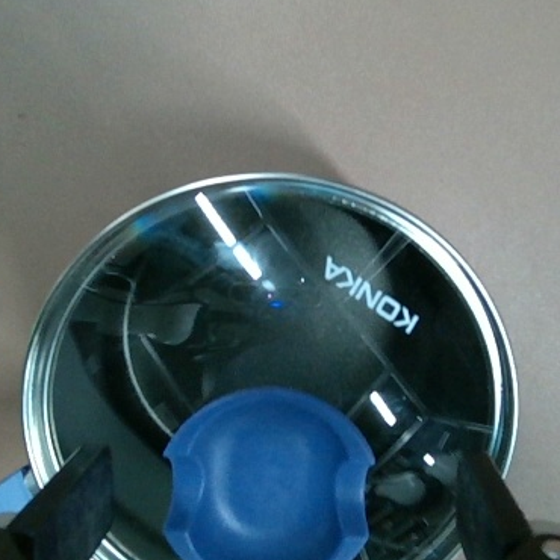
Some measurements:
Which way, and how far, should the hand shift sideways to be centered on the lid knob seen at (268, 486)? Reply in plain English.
Looks like 0.4cm to the left.

